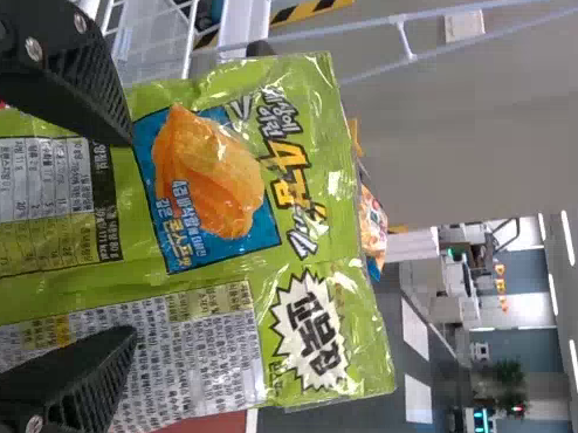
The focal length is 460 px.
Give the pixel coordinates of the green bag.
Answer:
(208, 274)

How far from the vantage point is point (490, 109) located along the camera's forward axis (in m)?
1.352

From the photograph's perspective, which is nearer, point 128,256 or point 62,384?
point 62,384

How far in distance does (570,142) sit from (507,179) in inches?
9.89

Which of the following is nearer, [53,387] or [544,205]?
[53,387]

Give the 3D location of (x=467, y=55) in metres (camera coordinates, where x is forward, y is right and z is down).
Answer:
(1.424, 0.554, -0.500)

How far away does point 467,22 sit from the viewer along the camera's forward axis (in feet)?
4.683

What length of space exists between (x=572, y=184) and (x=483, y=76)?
0.579 metres

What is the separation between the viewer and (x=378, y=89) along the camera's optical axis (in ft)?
5.013

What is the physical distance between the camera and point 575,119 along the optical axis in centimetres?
134.8

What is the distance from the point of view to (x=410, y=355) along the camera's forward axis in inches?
222.05

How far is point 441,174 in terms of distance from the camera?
165.3 centimetres

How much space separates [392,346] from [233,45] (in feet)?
14.083

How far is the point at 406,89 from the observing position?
1.488 m

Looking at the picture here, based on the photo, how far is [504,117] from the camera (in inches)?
54.15

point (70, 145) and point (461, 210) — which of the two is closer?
point (70, 145)

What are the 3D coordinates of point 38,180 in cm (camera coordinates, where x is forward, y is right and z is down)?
(18.4, -9.8, -1.4)

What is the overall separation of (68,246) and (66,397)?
0.253ft
